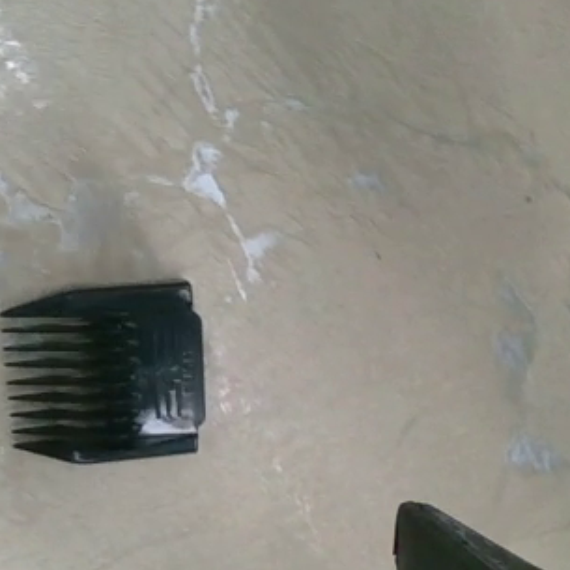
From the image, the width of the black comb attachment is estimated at 5.4 cm.
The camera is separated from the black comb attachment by 21.9 cm.
